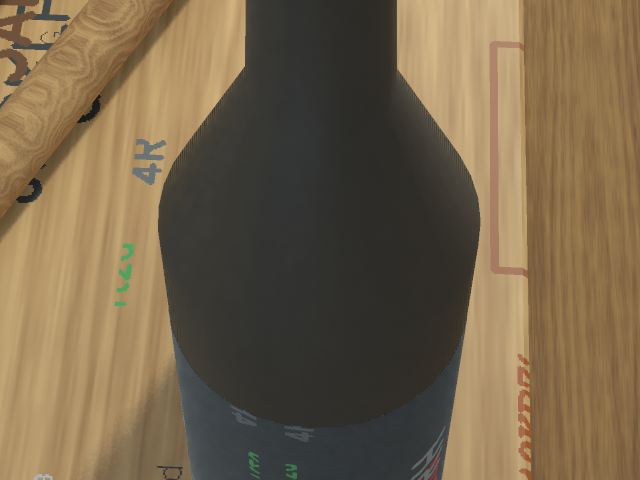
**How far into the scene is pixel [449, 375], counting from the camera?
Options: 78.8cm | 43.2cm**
43.2cm

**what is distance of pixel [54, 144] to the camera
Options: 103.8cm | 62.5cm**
62.5cm

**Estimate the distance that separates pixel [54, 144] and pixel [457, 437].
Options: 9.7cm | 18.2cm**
18.2cm

